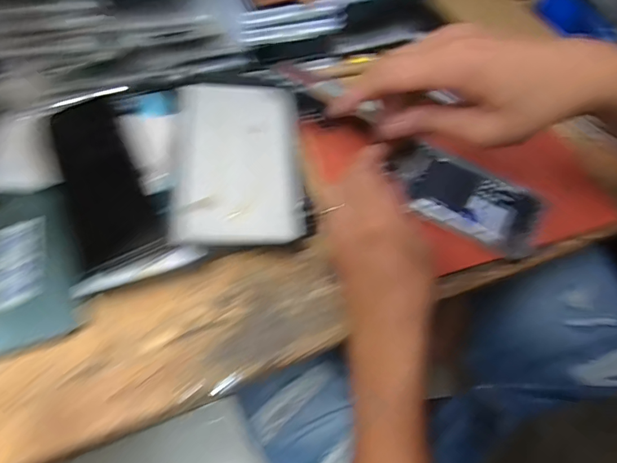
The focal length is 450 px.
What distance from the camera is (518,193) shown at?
412mm

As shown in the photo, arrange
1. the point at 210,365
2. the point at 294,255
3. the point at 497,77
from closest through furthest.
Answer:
the point at 497,77
the point at 210,365
the point at 294,255

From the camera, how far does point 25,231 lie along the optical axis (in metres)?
0.376

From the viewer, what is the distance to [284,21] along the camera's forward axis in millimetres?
439

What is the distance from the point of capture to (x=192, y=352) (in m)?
0.348

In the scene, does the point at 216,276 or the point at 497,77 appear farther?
the point at 216,276

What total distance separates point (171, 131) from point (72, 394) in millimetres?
222

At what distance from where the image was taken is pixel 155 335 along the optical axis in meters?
0.349

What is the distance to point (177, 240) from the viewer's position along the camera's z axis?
0.344m

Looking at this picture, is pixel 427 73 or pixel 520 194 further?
pixel 520 194

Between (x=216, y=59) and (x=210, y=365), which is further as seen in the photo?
(x=216, y=59)

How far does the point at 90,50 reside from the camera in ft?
1.239

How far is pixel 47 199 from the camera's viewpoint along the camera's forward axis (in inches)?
15.17

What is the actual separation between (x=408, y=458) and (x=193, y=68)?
0.370 m

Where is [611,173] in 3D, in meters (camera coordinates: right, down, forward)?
(0.294, -0.056, 0.436)

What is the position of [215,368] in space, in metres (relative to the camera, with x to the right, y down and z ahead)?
(-0.071, 0.106, 0.346)

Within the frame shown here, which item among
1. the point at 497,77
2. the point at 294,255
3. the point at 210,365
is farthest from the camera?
the point at 294,255

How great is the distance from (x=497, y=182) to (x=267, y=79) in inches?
9.22

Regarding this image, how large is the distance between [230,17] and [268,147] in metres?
0.138

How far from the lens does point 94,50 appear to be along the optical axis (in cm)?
37.9

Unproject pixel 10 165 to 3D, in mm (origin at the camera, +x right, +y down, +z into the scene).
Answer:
(-254, -56, 382)

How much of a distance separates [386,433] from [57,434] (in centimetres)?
22.7

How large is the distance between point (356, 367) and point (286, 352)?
2.21 inches
